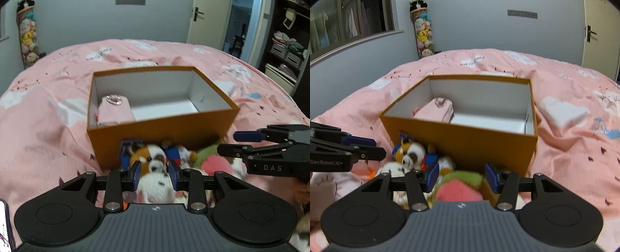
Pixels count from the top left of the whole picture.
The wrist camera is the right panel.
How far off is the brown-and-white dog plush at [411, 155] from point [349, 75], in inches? About 58.6 in, straight-line.
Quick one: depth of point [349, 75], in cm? That's 107.8 cm.
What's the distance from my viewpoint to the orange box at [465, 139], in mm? About 215 mm.
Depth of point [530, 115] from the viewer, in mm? Maybe 265 mm.
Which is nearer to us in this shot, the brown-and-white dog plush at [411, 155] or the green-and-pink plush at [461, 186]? That's the green-and-pink plush.
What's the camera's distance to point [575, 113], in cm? The depth is 26.9 cm.
